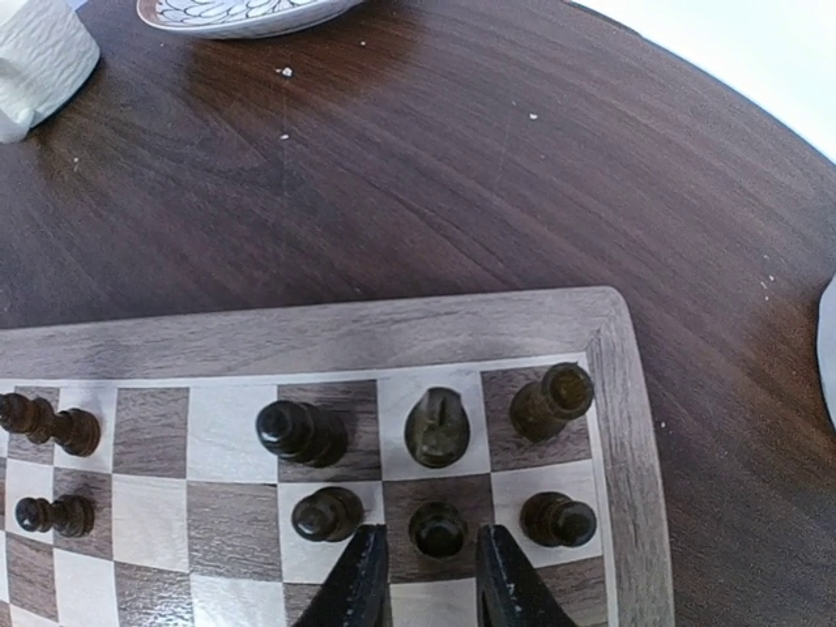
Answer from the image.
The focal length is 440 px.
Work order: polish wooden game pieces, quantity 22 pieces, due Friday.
Q1. How far to the left or right of where the gripper is pointing is the board seen at (327, 333)? A rough figure will do.
A1. left by 32 mm

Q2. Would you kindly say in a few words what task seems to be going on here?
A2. Picking up or placing a chess piece

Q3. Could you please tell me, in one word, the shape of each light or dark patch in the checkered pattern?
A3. Square

Q4. Forward distance along the gripper's axis, fingertips to the dark pawn seen at (438, 528)? A rough figure will do.
A4. around 6 mm

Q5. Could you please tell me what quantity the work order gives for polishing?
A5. The work order gives a quantity of 22 pieces.

Q6. What's the camera's distance to the board seen at (327, 333)? A rough figure will do.
A6. around 134 mm

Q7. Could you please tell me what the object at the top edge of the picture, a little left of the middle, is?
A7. It is a pale dish with a dark line pattern.

